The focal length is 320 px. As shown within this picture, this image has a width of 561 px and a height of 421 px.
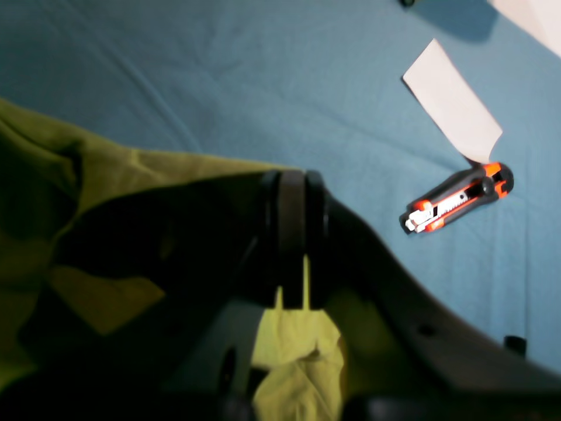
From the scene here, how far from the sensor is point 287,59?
0.858 ft

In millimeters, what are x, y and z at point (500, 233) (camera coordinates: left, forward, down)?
(-246, 341, 25)

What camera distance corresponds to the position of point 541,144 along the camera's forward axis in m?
0.399

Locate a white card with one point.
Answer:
(452, 106)

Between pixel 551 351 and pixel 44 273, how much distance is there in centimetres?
49.0

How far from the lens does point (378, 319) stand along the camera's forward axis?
62 mm

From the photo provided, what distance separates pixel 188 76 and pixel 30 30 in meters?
0.089

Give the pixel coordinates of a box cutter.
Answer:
[457, 199]

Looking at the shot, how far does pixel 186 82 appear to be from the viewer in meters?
0.226

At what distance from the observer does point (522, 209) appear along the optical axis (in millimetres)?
363

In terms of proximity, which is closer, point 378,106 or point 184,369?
point 184,369

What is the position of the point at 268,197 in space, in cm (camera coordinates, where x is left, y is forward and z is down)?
(0.3, 9.5, -0.4)

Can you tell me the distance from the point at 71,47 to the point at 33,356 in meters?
0.173

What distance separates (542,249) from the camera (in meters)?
0.368

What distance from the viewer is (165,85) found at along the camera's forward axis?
0.721ft

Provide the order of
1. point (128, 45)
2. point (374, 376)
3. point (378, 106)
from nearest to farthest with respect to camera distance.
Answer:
1. point (374, 376)
2. point (128, 45)
3. point (378, 106)

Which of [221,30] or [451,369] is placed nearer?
[451,369]

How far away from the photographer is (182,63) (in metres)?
0.226

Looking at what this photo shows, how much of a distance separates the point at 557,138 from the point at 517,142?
100 mm
